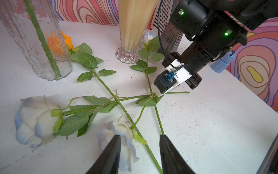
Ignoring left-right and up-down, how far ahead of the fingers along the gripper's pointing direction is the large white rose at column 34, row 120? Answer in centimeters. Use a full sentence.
The forward distance from the fingertips along the approach axis to the large white rose at column 34, row 120 is 4.1 centimeters.
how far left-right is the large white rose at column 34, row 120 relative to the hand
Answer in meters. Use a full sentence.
Laterally, the large white rose at column 34, row 120 lies away from the gripper tips by 0.151 meters to the left.
